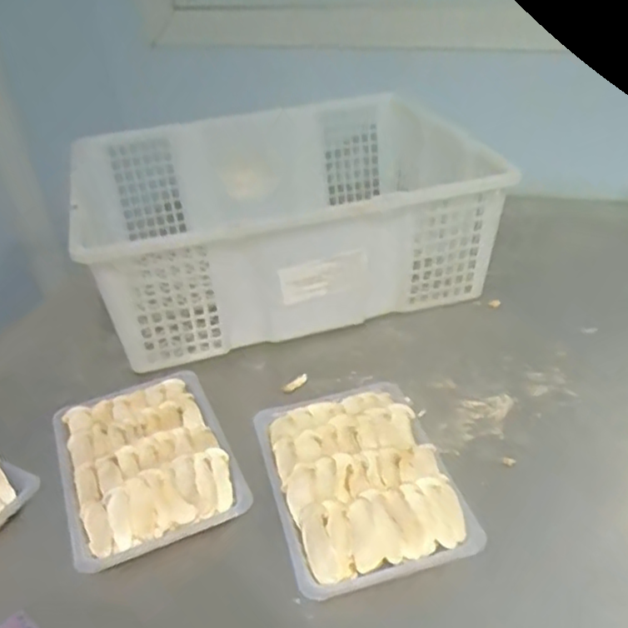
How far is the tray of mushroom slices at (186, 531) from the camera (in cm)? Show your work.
Endpoints: (67, 530), (238, 463)
Real span: about 16.9 cm
Span in the image = sqrt((238 - 67)^2 + (530 - 463)^2) = 184 px
Focal length: about 660 px
Depth = focal length * real span / span in the image = 660 * 16.9 / 184 = 60.6 cm
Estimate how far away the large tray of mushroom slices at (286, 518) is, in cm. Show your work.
Endpoints: (345, 391), (396, 578)
Real span: about 16.9 cm
Span in the image = sqrt((396 - 345)^2 + (578 - 391)^2) = 194 px
Depth = focal length * real span / span in the image = 660 * 16.9 / 194 = 57.5 cm
